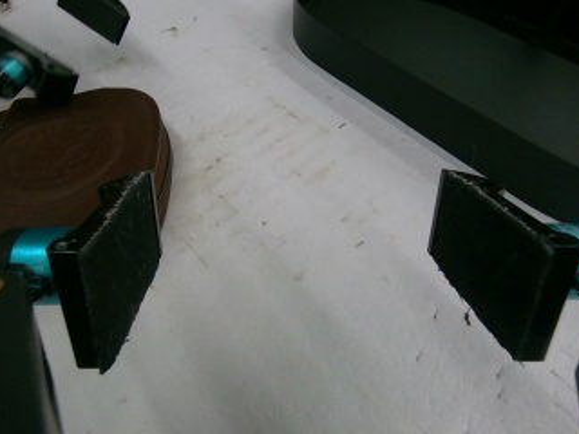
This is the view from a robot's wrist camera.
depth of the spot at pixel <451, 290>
~6.5 inches.
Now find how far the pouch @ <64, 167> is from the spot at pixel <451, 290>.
~6.8 inches.
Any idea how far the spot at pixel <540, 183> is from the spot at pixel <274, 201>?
~4.8 inches.
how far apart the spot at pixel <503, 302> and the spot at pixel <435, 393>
~2.7 inches.
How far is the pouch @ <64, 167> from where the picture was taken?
~6.6 inches.
